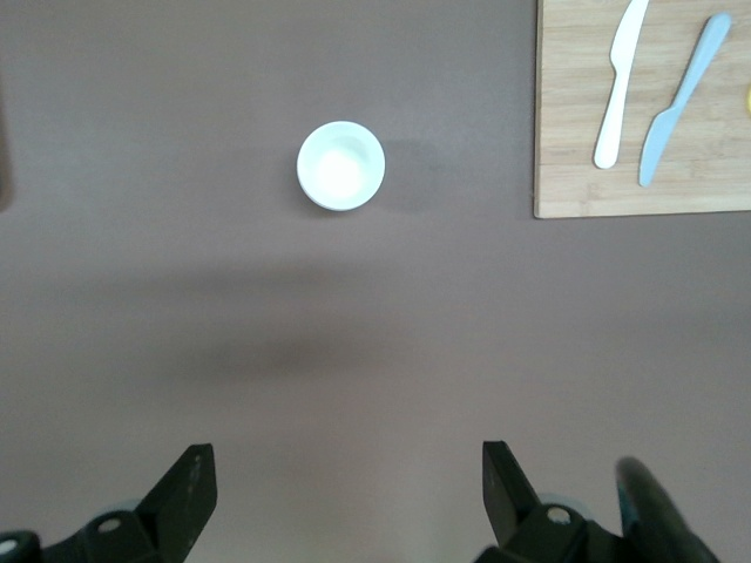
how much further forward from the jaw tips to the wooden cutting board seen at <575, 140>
31.9 cm
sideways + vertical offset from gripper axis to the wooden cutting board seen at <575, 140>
21.6 cm right and 17.1 cm up
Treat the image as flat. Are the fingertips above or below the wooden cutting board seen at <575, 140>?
below
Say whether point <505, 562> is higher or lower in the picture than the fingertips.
lower
